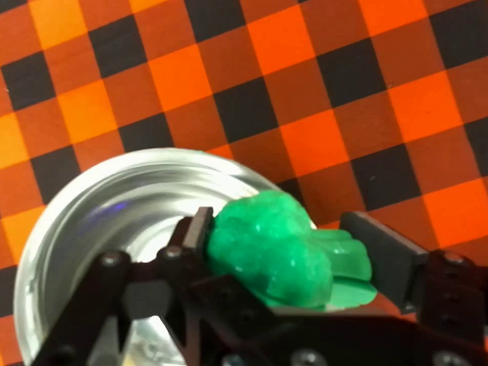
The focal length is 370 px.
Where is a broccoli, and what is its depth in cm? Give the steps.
Location: (272, 248)
Edge pixels: (218, 213), (366, 303)
Apparent size = sqrt((366 - 218)^2 + (303 - 213)^2) = 173 px
Real size ≈ 6.9 cm
Depth = focal length * real size / apparent size = 370 * 6.9 / 173 = 14.8 cm
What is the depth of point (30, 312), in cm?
24.3
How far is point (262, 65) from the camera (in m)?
0.293
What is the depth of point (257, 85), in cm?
29.4
